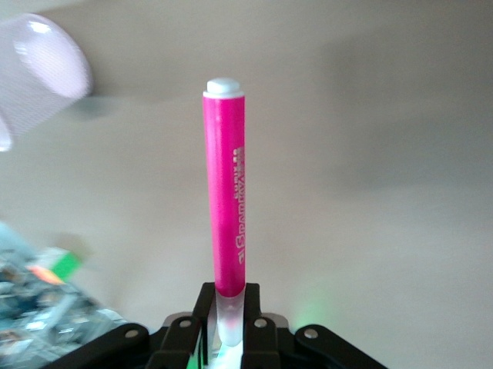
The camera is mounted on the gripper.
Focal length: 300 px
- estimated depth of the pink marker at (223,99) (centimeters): 10
